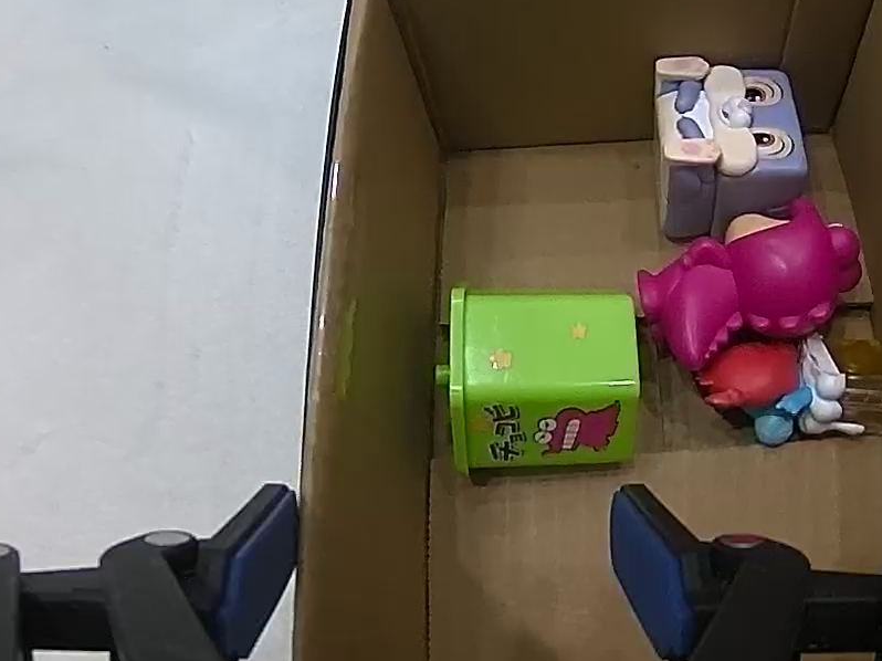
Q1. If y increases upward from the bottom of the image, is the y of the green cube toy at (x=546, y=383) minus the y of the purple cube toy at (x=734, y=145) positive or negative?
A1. Negative

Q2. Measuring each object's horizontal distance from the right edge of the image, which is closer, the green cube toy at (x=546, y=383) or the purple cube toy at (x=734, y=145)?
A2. The purple cube toy

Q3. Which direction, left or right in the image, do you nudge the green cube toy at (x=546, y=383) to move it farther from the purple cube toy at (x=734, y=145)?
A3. Left

